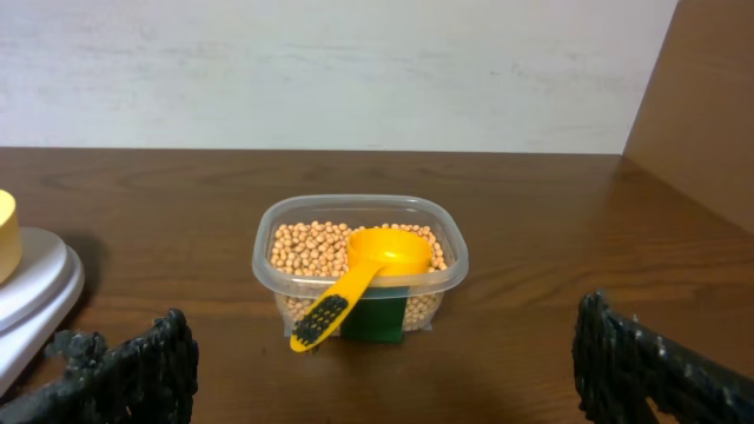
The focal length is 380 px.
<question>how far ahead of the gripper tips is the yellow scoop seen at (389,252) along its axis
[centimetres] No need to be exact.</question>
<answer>About 18 cm</answer>
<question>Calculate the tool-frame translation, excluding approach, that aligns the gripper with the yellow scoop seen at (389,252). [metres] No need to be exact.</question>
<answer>0.01 m to the right, then 0.08 m down</answer>
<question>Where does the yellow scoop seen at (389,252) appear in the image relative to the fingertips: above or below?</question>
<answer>Above</answer>
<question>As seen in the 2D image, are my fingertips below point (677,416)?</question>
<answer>No</answer>
